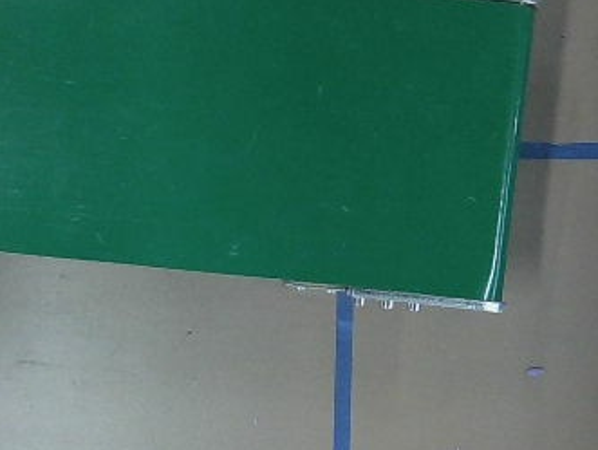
1. Which one is less deep in the scene, the spot at <430, 429> or the spot at <342, 131>?
spot at <342, 131>
2. How far back from the lens is the spot at <94, 75> in millimetres? Digits only.
427
3. Calculate the distance from the spot at <212, 221> to the spot at <430, 429>. In millimetres, please. Digits only.
190
4. If I drew a straight line from the spot at <150, 89> to the spot at <94, 75>, how long would it be in millimetres? Digits only.
29
5. is the spot at <259, 143> closer than 220 millimeters to the camera
no
6. What is the depth value of the spot at <340, 264> in millimetres? Digits only.
424
